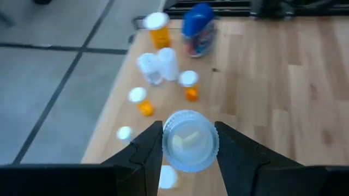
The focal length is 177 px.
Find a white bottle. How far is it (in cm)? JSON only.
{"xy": [189, 141], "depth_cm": 9.2}
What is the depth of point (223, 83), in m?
0.50
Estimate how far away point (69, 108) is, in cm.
164.4
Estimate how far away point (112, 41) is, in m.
2.02
